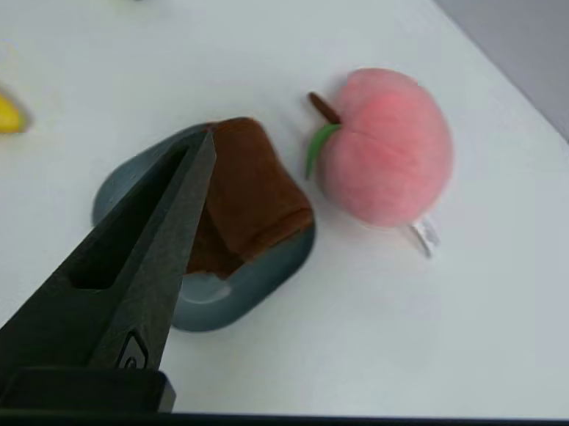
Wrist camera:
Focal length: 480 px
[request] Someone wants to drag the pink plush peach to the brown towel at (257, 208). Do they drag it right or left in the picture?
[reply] left
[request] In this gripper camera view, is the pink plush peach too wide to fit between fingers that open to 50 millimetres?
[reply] yes
